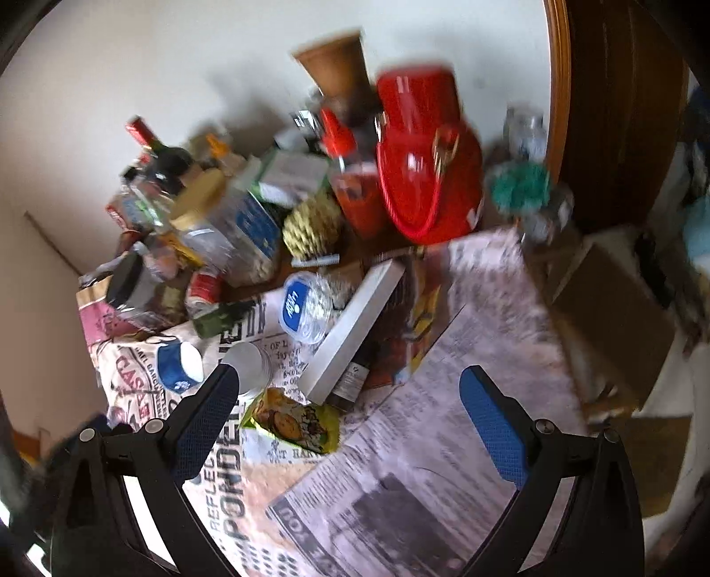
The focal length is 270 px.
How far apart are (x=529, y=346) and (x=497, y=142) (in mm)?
548

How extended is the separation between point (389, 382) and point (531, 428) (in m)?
0.19

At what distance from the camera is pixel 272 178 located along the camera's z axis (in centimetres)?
35.1

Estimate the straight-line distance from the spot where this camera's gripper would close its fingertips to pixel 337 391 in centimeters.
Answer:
12.1

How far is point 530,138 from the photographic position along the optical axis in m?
0.43

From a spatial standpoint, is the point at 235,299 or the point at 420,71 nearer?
the point at 420,71

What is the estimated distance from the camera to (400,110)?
183 mm

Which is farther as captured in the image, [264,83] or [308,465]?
[264,83]

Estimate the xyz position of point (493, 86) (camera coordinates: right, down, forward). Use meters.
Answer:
(0.314, -0.447, 0.396)

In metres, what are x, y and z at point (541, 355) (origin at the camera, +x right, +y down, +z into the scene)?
(0.185, 0.059, 0.208)

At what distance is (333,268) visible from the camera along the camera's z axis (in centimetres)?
33.7

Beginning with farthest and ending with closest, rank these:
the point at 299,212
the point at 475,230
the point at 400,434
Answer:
the point at 299,212 > the point at 475,230 > the point at 400,434

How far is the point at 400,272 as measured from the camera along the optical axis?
27.3cm

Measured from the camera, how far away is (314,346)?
293 mm

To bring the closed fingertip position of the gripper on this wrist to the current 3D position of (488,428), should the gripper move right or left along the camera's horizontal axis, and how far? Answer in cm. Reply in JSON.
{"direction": "right", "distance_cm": 5.1}

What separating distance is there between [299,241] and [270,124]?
334mm

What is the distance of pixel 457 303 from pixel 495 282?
50mm

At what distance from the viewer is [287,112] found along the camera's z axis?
442mm

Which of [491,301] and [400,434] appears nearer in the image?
[400,434]

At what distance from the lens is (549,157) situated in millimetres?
531

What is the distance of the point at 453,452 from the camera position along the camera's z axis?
0.20 m

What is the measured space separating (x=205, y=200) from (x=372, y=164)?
19.3cm

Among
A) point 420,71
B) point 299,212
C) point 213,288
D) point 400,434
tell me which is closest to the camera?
point 420,71

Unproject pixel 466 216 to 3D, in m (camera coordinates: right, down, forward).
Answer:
(0.113, -0.073, 0.234)

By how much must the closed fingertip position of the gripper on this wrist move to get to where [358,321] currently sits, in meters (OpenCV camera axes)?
(0.010, -0.011, 0.129)

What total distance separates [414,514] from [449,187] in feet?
0.95

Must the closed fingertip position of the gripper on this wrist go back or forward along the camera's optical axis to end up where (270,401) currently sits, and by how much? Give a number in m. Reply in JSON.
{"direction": "forward", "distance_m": 0.100}
